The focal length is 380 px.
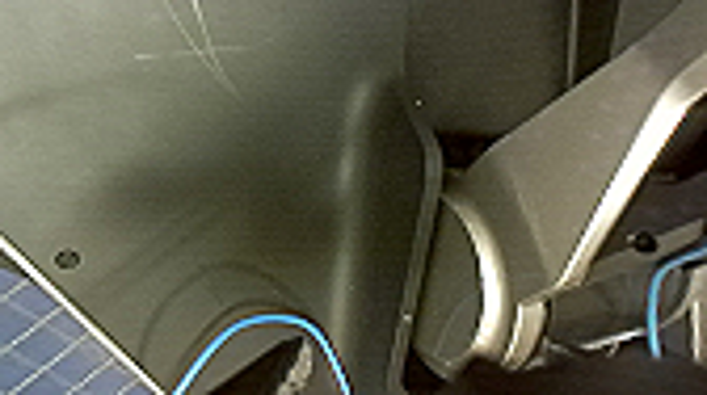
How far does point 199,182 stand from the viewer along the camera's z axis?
0.202m

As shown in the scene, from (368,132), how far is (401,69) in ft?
0.147

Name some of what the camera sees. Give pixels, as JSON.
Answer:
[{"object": "blue cable", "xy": [267, 321]}]

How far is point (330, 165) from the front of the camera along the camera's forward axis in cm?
23.1

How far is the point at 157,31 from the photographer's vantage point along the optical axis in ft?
0.579

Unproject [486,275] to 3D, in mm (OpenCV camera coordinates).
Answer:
(71, 35, 195)

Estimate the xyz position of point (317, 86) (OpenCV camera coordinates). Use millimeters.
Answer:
(-18, -69, 215)

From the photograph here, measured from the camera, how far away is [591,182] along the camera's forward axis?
0.160 m

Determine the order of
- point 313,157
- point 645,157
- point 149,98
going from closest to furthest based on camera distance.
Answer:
point 645,157 < point 149,98 < point 313,157

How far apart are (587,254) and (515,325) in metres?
0.050

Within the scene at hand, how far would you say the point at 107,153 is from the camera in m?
0.179

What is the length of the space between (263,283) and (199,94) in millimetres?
113

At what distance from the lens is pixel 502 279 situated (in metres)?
0.192

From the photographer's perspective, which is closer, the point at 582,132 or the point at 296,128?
the point at 582,132

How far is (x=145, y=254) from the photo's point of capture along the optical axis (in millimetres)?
198

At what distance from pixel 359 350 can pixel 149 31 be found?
22.2 centimetres

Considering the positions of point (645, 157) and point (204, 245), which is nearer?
point (645, 157)

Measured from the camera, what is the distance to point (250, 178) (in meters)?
0.213
